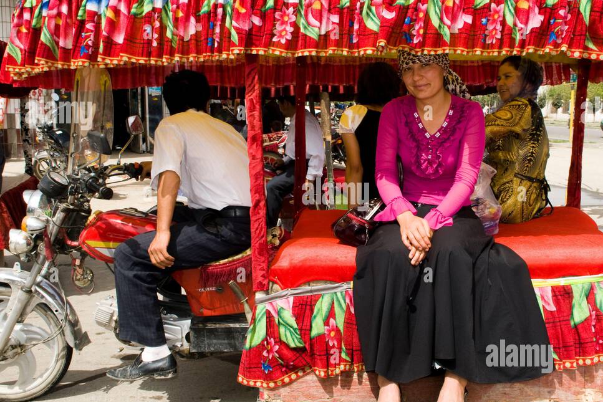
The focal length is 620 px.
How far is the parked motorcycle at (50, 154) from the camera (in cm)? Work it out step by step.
Edge pixels: (45, 123), (39, 178)
True span ≈ 33.4 cm
Span in pixels = √((45 − 39)² + (178 − 123)²) = 55 px
Depth = focal length × true span / span in pixels = 620 × 33.4 / 55 = 376.5 cm
